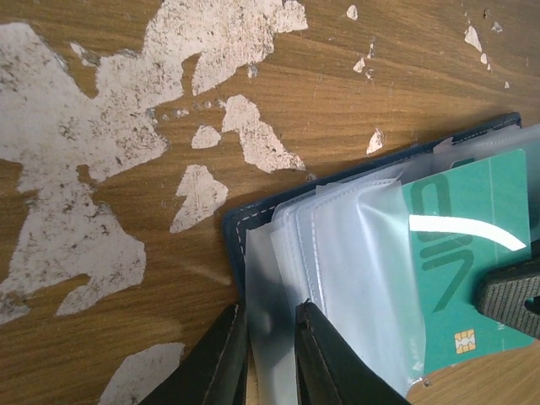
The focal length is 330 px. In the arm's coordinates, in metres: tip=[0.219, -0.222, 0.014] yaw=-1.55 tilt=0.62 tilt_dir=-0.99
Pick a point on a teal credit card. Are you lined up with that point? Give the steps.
Teal credit card: at (484, 190)
Spot straight below the gripper: (259, 315)
Error right in the image ≈ 0.072 m
Error up in the image ≈ 0.037 m
Image right, in the arm's axes = (cos(yaw), sin(yaw)) = (cos(-1.55), sin(-1.55)) = (0.021, -1.000)
Image up, in the arm's axes = (-sin(yaw), cos(yaw)) = (1.000, 0.021)
Move = error right * image right + error up * image up = 0.072 * (0.021, -1.000) + 0.037 * (1.000, 0.021) = (0.039, -0.071) m
Target = tip + move = (0.219, -0.222) + (0.039, -0.071) = (0.258, -0.293) m
Distance to move = sqrt(0.039^2 + (-0.071)^2) = 0.081 m
Lined up (within 0.02 m)? 0.081 >= 0.02, so no
